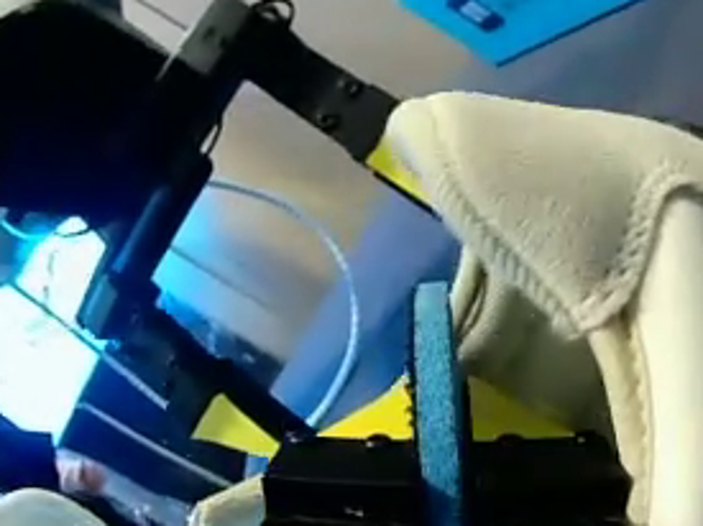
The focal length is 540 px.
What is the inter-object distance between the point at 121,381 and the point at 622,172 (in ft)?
6.208

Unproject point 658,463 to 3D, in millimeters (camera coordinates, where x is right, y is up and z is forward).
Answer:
(42, -31, 65)

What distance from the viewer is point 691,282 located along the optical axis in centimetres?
6.6

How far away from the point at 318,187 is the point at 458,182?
6.054ft

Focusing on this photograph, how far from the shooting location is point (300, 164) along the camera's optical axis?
1870 mm

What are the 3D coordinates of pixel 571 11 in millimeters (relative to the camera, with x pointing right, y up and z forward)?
(172, 200, 370)

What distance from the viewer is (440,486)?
0.268 ft

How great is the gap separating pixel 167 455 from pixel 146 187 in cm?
184.4

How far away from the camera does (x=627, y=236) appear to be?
7.2 centimetres

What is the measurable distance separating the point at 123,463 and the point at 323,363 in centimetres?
151.6

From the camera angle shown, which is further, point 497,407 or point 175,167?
point 175,167

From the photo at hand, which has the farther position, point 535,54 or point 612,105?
point 535,54

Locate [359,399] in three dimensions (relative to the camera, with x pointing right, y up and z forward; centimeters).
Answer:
(0.4, -11.8, 45.7)

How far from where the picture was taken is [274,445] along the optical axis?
16.4 centimetres

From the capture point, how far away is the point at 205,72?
0.161 metres

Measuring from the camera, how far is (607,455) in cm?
7.8

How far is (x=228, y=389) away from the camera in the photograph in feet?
0.570

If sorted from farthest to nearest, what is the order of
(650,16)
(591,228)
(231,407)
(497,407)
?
(650,16)
(231,407)
(497,407)
(591,228)

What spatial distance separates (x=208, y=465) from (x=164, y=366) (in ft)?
6.229

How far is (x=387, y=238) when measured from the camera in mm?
657

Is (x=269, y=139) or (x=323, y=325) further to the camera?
(x=269, y=139)

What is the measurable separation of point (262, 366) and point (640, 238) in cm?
225.0

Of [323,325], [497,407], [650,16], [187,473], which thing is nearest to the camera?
[497,407]
